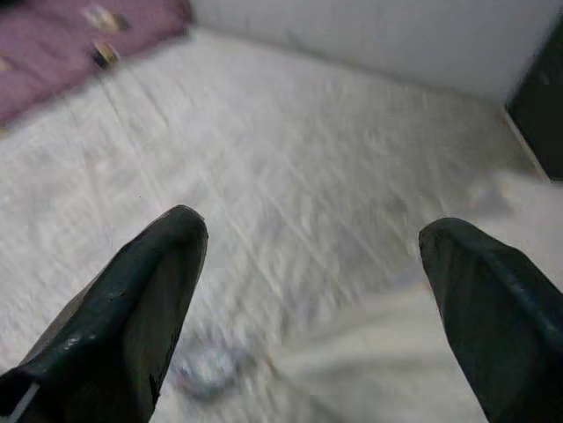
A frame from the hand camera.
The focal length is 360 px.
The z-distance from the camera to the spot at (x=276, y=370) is 0.43 m.
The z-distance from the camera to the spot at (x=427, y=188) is 0.80 m.
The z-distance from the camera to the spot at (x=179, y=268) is 0.08 m.
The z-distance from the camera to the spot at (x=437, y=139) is 0.99 m.
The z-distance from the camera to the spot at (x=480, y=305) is 0.07 m.
